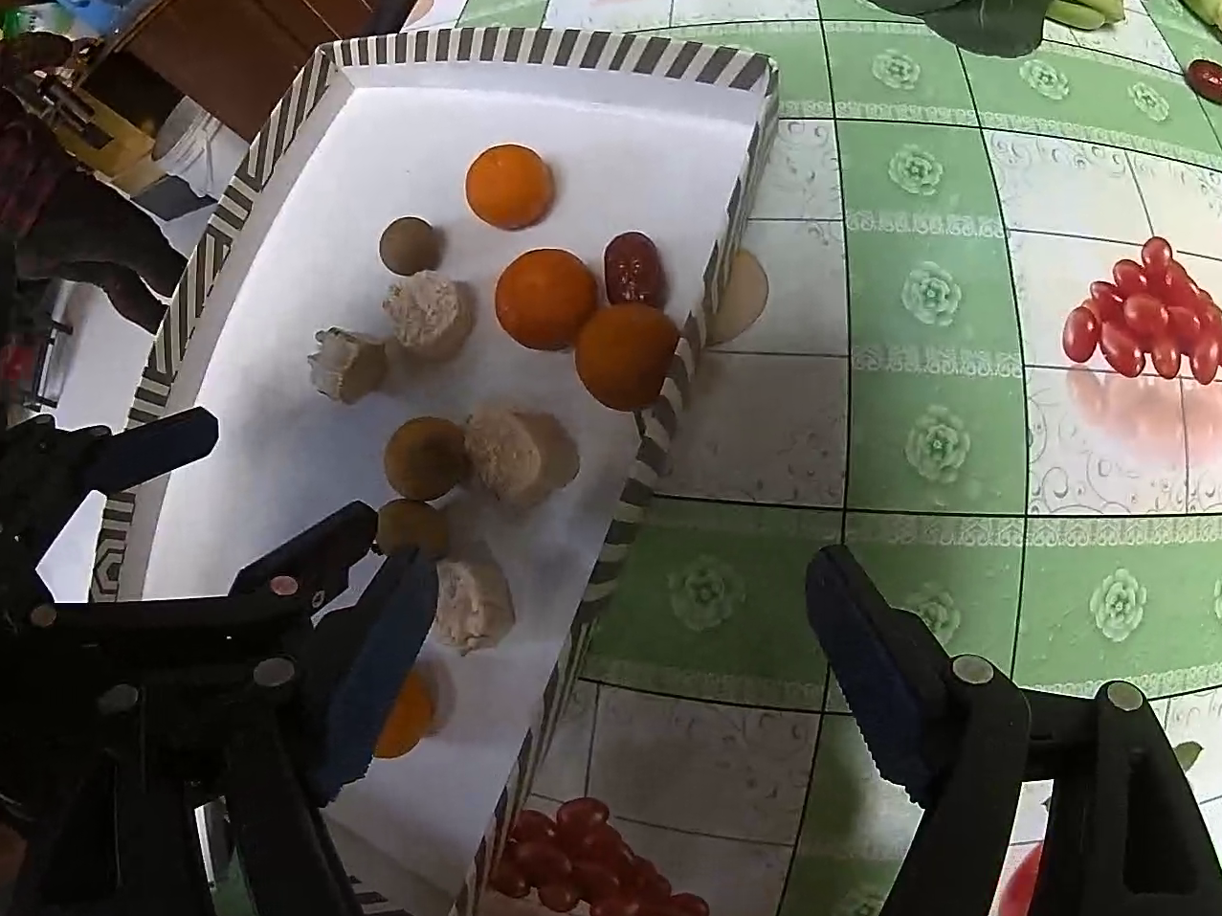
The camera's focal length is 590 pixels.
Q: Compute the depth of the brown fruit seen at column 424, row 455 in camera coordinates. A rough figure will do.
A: The brown fruit seen at column 424, row 455 sits about 18 cm away.
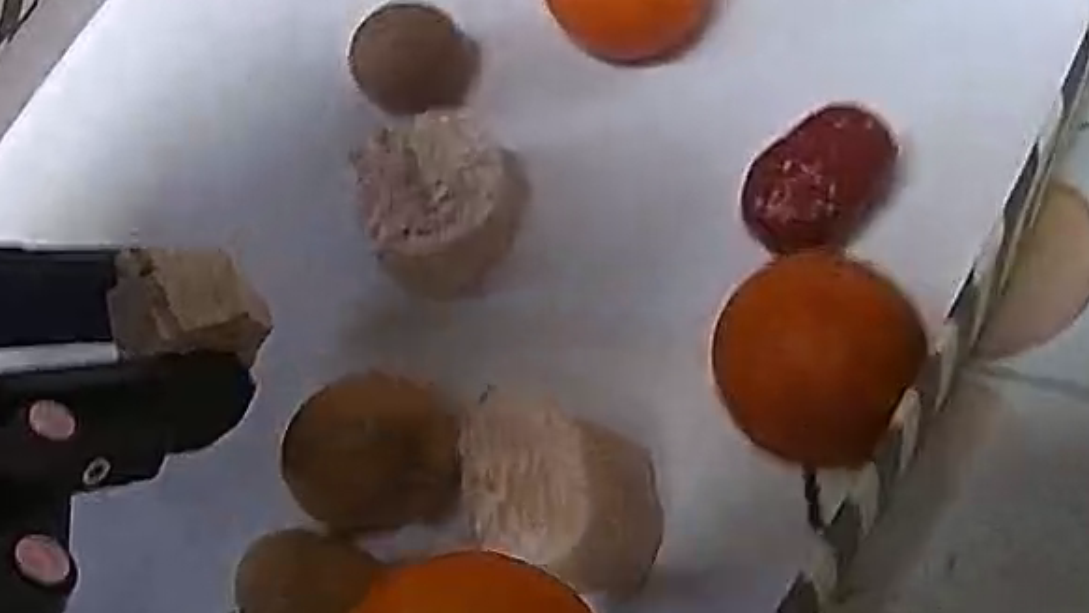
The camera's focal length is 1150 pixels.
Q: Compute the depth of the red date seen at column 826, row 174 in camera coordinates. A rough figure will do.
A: The red date seen at column 826, row 174 sits about 17 cm away.
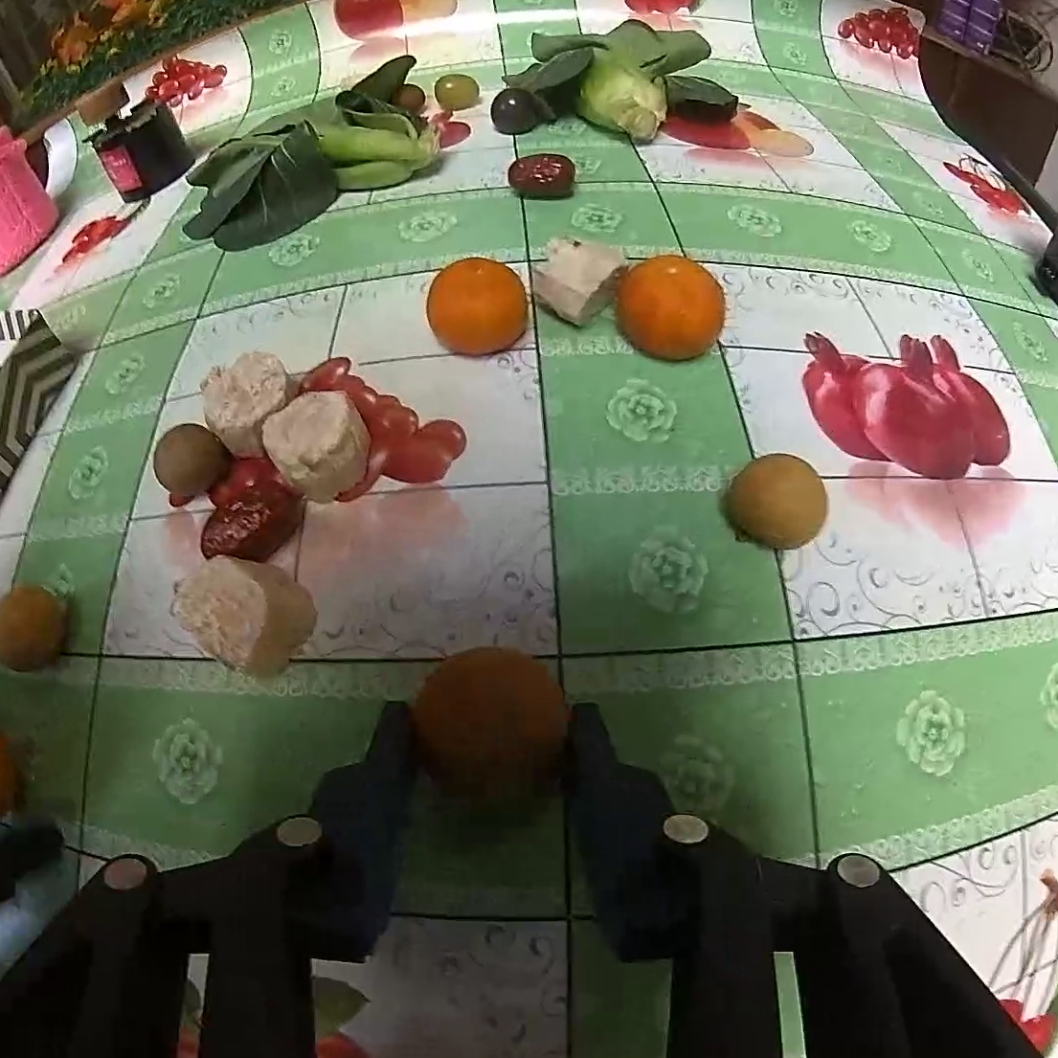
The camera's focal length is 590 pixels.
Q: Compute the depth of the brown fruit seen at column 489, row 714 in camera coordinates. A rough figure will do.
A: The brown fruit seen at column 489, row 714 sits about 11 cm away.
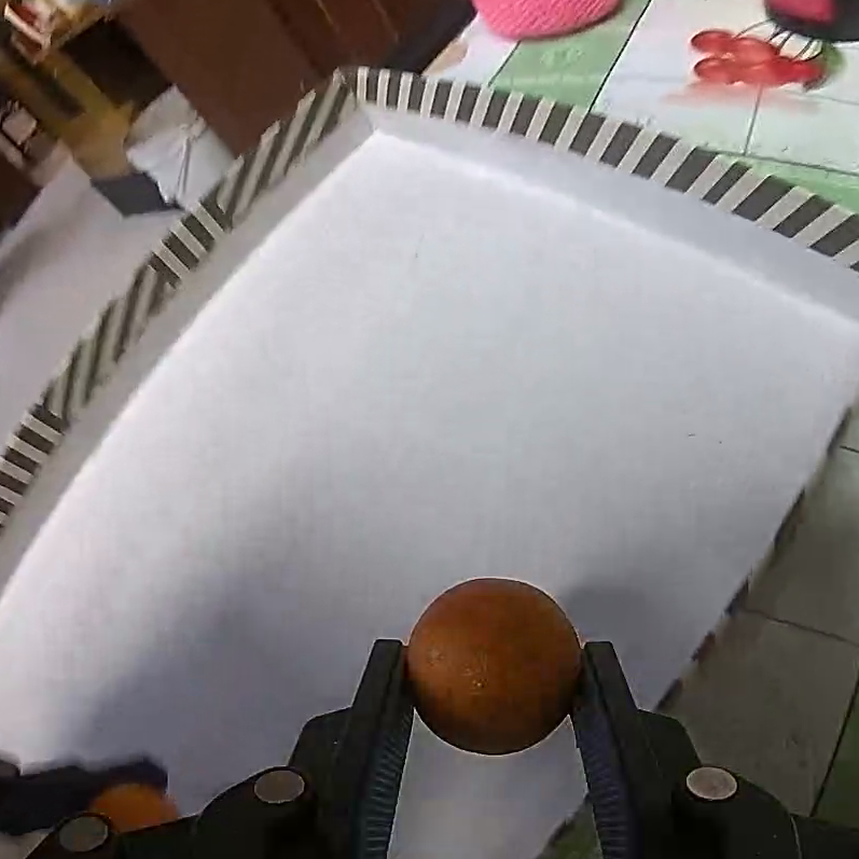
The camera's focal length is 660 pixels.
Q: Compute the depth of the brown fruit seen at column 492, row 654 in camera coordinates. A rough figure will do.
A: The brown fruit seen at column 492, row 654 sits about 11 cm away.
